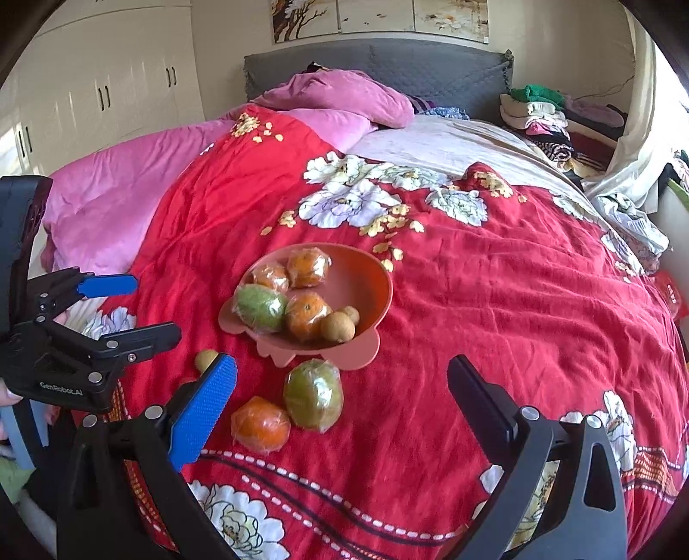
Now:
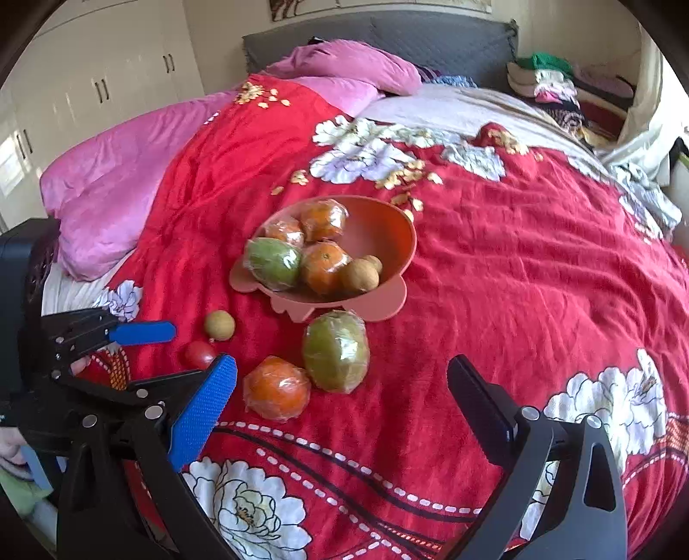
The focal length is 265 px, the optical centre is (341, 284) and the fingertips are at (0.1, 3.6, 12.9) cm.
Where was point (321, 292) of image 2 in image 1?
[303, 338]
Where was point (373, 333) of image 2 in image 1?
[348, 381]
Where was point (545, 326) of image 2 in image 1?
[509, 376]
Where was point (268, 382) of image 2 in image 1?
[253, 421]
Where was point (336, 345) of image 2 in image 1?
[313, 392]
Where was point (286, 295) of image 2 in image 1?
[271, 340]
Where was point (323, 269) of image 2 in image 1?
[304, 321]
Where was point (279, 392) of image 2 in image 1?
[262, 429]
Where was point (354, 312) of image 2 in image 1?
[331, 361]
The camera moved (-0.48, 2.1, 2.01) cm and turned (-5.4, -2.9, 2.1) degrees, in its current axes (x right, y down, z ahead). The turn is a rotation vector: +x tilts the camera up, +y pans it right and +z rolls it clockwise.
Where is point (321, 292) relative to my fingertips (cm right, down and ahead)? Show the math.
Match in image 1: (303, 338)
Lens distortion: too large to triangulate
Depth ≈ 20.5 cm
Right of the camera = (x - centre x) × depth / focal length = (321 - 341) × 20.5 / 265 = -1.5 cm
Down from the camera = (y - centre y) × depth / focal length = (292 - 284) × 20.5 / 265 = 0.6 cm
From the fingertips = (right, down, depth) - fingertips = (-1.5, 0.6, 20.5) - (0.1, 3.6, 12.9) = (-1.6, -3.0, 7.6) cm
Is that point where the fingertips would close? no
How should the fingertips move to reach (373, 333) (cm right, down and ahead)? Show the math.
Match in image 1: (348, 381)
Lens distortion: too large to triangulate
Depth ≈ 18.0 cm
Right of the camera = (x - centre x) × depth / focal length = (373 - 341) × 18.0 / 265 = 2.2 cm
Down from the camera = (y - centre y) × depth / focal length = (333 - 284) × 18.0 / 265 = 3.3 cm
From the fingertips = (right, down, depth) - fingertips = (2.2, 3.3, 18.0) - (0.1, 3.6, 12.9) = (2.1, -0.3, 5.1) cm
Is that point where the fingertips would close? no
